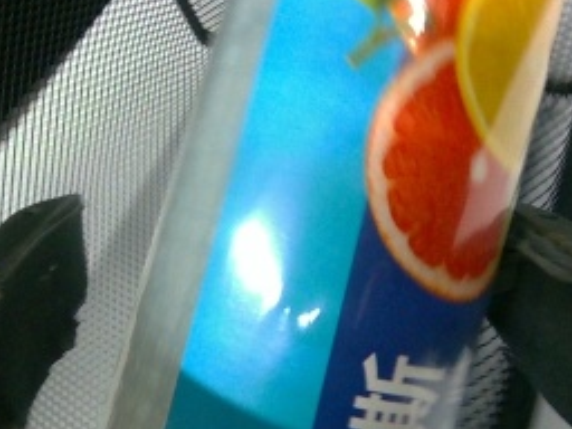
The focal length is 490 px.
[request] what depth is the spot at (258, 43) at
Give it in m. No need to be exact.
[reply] 0.07
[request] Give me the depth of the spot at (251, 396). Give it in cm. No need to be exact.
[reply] 7
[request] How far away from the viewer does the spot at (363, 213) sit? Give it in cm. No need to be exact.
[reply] 7
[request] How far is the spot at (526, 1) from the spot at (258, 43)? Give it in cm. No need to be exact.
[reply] 4
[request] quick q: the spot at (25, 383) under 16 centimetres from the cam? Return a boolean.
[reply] true
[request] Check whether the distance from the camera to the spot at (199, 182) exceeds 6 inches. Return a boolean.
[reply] false
